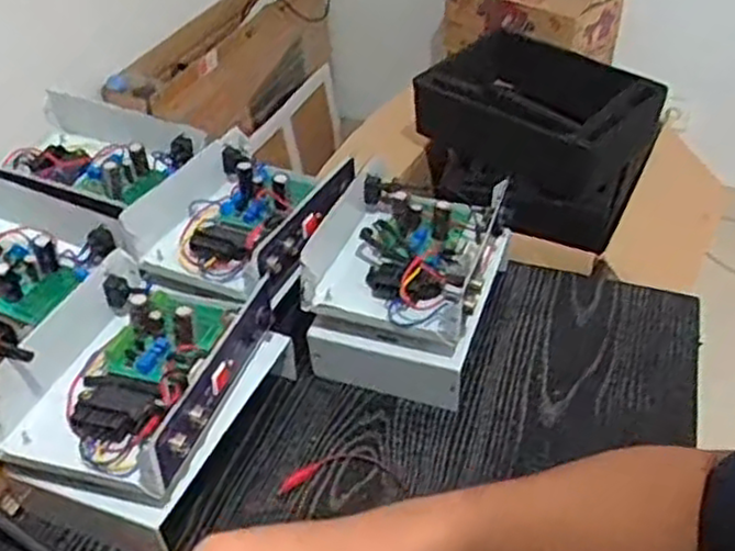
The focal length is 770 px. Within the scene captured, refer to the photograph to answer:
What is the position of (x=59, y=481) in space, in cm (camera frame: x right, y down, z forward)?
(-22.6, 15.2, 58.3)

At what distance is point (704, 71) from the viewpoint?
4.001ft

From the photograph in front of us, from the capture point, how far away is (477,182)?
3.149ft

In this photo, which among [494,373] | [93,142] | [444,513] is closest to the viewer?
[444,513]

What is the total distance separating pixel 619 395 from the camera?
0.723 metres

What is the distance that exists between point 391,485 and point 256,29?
5.022 feet

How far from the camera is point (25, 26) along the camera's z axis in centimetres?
166.7

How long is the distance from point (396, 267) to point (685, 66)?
2.385 feet

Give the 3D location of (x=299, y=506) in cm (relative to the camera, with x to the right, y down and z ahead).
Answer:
(-5.5, 18.8, 63.3)

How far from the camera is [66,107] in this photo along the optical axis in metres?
0.917

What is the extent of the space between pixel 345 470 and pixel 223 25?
1.599 meters

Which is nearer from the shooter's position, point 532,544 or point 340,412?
point 532,544

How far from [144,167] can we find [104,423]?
0.349m

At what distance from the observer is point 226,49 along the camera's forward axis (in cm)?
183.6

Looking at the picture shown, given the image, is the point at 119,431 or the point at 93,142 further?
the point at 93,142

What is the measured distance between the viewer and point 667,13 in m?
0.982

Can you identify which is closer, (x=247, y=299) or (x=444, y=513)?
(x=444, y=513)

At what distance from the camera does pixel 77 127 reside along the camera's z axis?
92.9 cm

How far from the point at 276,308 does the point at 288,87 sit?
4.890 feet

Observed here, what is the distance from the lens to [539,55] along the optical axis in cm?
107.4

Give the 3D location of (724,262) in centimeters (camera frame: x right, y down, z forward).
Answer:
(90.8, -3.2, 192.7)

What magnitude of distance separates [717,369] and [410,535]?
180.0 centimetres

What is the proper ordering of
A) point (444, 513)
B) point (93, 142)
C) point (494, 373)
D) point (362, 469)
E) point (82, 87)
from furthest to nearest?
point (82, 87) > point (93, 142) > point (494, 373) > point (362, 469) > point (444, 513)
